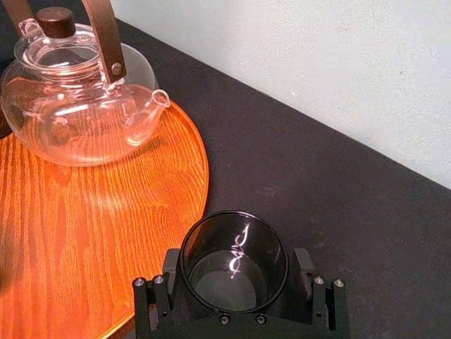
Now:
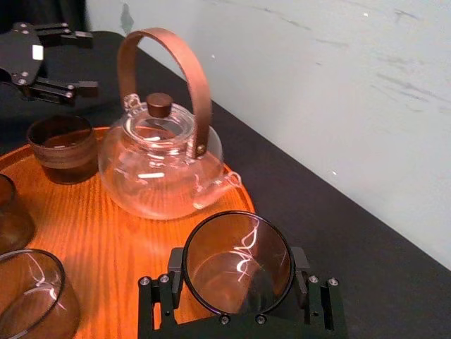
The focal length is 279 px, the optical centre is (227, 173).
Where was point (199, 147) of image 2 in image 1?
[114, 66]
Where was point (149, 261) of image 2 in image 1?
[84, 213]
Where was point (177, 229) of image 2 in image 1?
[116, 174]
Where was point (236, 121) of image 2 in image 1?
[182, 57]
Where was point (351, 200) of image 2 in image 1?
[314, 121]
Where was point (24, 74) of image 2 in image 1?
out of view
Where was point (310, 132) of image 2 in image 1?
[261, 52]
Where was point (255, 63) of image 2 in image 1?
out of view
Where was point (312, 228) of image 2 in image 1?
[272, 154]
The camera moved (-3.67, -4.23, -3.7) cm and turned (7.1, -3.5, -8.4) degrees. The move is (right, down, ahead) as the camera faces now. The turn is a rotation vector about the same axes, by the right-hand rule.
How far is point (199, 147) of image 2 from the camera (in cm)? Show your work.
Match in image 1: (114, 66)
Lens distortion: small
Without the rotation = (114, 66) rotated by (-7.1, 3.5, 8.4) degrees = (151, 93)
Shift in y = 93 - 147 = -54 px
Pixels from centre = 93 - 173 = -80 px
Depth = (focal length × move down - pixels from centre × move ahead) / shift = (279 × (-4.23) - (-80) × (-3.7)) / (-54) = (-1180.17 - 296) / (-54) = -1476.17 / (-54) = 27.3 cm
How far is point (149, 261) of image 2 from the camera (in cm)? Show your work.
Match in image 1: (84, 213)
Lens distortion: small
Without the rotation = (84, 213) rotated by (-7.1, 3.5, 8.4) degrees = (95, 227)
Shift in x = 95 - 149 = -54 px
Pixels from centre = 95 - 227 = -132 px
Depth = (focal length × move right - pixels from centre × move ahead) / shift = (279 × (-3.67) - (-132) × (-3.7)) / (-54) = (-1023.93 - 488.4) / (-54) = -1512.33 / (-54) = 28.0 cm
